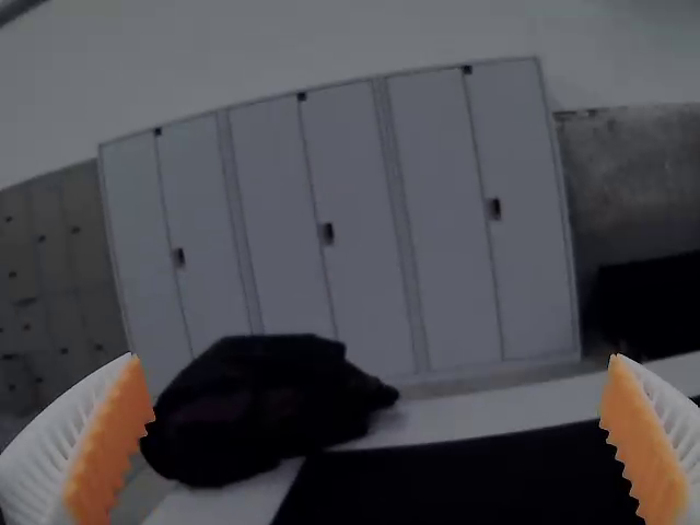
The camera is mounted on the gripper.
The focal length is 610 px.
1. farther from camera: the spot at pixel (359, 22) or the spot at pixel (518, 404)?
Farther: the spot at pixel (359, 22)
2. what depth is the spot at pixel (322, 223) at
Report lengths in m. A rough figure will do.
That's 3.7 metres.
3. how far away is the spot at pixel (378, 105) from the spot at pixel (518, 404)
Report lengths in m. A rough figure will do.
Estimated: 2.8 metres.
